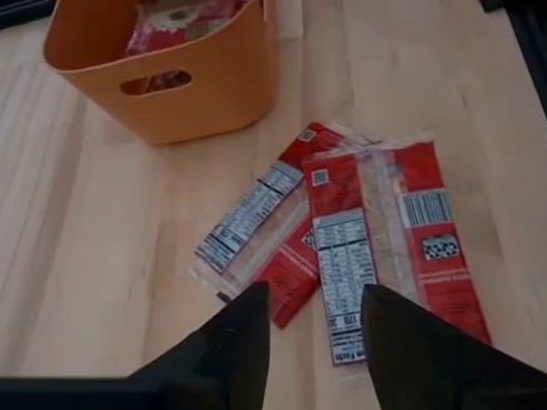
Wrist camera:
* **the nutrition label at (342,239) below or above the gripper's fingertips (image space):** Above.
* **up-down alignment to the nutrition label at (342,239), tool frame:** Down: 2 inches.
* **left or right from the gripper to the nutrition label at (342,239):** Right.
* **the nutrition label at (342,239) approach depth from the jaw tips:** 7 inches.
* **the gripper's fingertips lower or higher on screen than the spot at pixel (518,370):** Higher.
